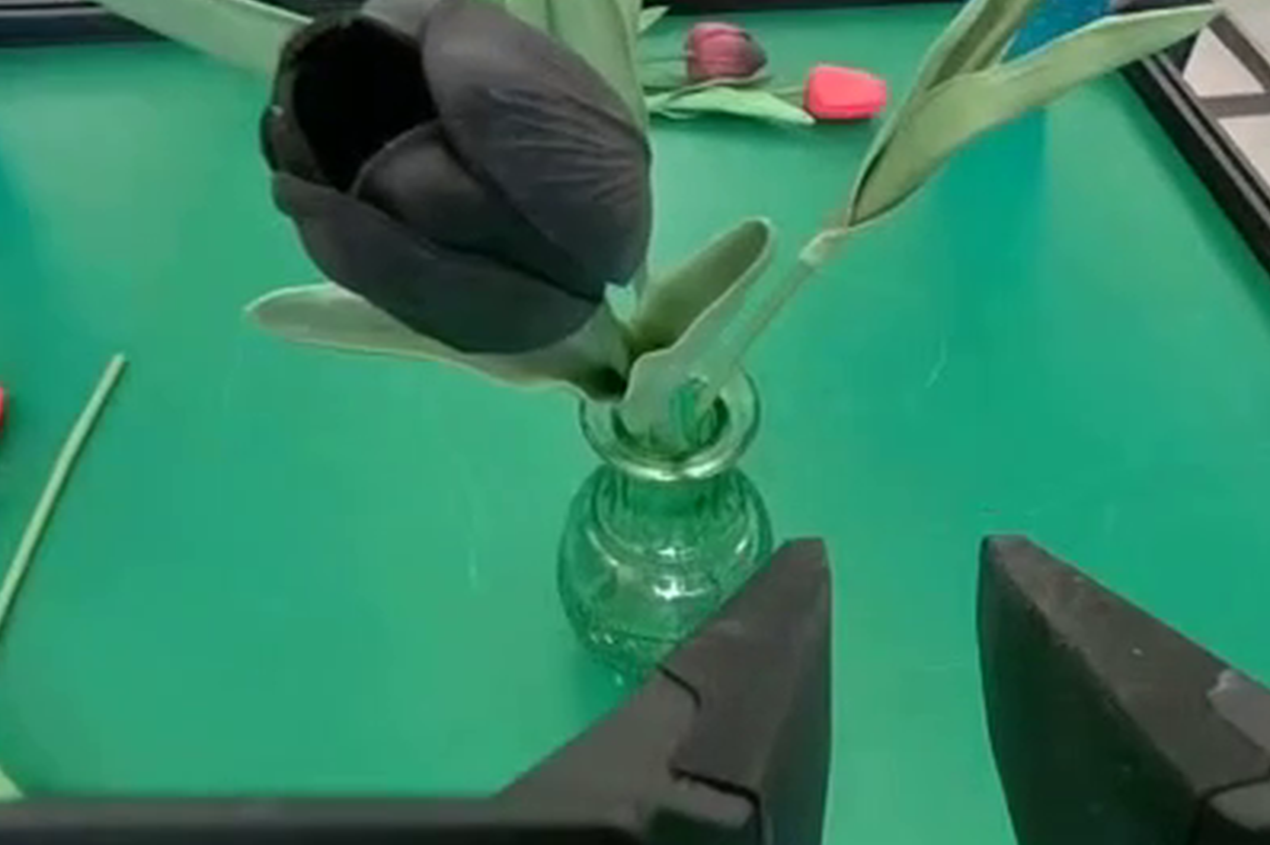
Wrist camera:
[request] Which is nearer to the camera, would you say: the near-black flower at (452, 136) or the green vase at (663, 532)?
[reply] The near-black flower, by the look of it.
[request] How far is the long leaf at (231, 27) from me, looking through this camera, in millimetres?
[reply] Estimated at 181 mm.
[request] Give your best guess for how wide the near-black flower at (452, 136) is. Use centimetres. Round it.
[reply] It's about 4 cm across.
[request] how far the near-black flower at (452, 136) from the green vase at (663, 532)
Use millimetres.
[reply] The distance is about 235 mm.
